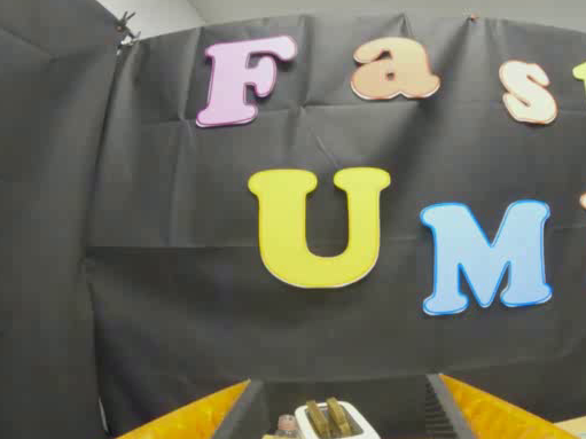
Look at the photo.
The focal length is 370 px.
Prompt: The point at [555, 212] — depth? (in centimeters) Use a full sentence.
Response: The point at [555, 212] is at a depth of 82.2 centimeters.

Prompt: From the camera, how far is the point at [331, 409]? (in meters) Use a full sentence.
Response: The z-distance from the camera to the point at [331, 409] is 0.645 meters.

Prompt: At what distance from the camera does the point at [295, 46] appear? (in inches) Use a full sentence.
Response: The distance between the lens and the point at [295, 46] is 41.7 inches.

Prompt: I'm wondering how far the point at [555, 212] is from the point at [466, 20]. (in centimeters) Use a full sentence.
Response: The actual distance between the point at [466, 20] and the point at [555, 212] is close to 78.1 centimeters.

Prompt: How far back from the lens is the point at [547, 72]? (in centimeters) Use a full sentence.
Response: Seen from the camera, the point at [547, 72] lies at a depth of 87.9 centimeters.

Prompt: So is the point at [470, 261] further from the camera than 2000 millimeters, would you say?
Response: No.

